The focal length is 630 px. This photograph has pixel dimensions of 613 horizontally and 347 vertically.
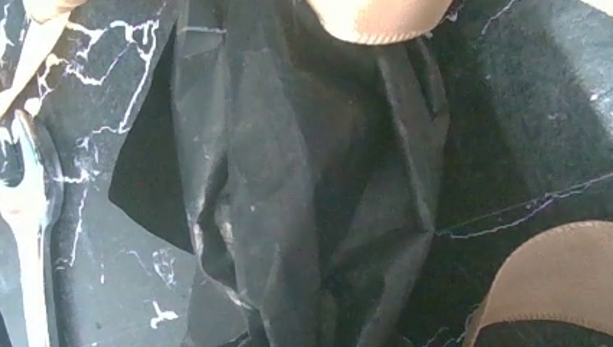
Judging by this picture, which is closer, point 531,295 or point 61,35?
point 531,295

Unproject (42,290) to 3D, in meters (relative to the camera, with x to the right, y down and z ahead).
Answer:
(-0.107, 0.048, 0.256)

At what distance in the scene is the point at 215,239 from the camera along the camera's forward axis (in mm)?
90

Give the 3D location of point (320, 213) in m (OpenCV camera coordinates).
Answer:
(0.002, 0.005, 0.081)

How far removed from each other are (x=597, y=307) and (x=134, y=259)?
15.4cm

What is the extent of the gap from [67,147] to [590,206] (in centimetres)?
18.8

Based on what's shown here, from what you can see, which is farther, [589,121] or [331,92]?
[589,121]

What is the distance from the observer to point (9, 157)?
0.863ft

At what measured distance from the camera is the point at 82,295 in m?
0.244

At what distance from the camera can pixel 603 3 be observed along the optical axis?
0.345ft

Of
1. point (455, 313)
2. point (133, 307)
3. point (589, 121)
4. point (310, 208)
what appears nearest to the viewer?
point (310, 208)

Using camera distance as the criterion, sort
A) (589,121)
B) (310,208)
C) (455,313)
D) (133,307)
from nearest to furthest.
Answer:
(310,208), (589,121), (455,313), (133,307)

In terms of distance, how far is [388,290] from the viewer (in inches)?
3.22

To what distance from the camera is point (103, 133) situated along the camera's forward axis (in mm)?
218

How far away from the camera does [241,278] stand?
0.264 feet

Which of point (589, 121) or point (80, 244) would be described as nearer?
point (589, 121)

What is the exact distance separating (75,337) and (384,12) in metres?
0.214

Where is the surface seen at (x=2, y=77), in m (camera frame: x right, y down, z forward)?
(-0.124, -0.039, 0.263)

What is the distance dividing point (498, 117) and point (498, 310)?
0.039 meters

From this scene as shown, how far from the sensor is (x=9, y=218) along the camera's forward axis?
26.3cm

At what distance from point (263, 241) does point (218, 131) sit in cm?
1.9

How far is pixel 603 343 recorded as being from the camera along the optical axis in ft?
0.369

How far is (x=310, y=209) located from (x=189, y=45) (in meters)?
0.036
